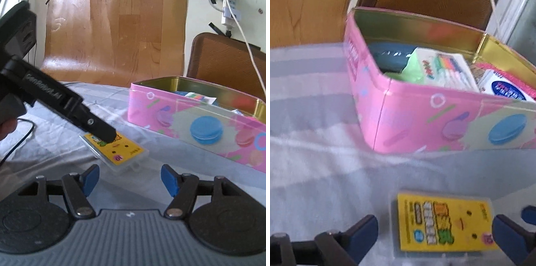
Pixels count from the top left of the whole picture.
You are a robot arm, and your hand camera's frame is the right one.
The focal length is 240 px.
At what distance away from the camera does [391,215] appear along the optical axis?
6.60 inches

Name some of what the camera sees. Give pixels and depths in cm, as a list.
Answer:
- open pink tin (464,128): 22.3 cm
- yellow packet (444,226): 15.9 cm

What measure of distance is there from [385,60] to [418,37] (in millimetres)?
169

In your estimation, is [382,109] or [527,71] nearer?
[382,109]

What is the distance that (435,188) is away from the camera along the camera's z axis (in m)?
0.197

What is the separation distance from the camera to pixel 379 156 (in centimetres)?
21.1

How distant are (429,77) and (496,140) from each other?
103 mm

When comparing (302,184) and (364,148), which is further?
(364,148)

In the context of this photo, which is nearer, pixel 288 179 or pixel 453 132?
pixel 288 179

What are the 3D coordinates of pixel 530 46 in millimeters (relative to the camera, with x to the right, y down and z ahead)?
(315, -233, 533)

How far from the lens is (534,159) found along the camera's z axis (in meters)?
0.268

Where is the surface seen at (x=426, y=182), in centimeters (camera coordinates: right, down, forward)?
(1.9, 4.1, 20.0)

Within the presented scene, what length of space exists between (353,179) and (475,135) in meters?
0.125

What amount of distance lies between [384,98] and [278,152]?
10.0 cm

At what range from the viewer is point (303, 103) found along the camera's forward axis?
247 mm

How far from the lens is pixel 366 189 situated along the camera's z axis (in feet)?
0.593

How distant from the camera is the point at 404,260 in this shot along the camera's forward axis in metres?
0.144

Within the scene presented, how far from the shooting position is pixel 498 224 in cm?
11.8
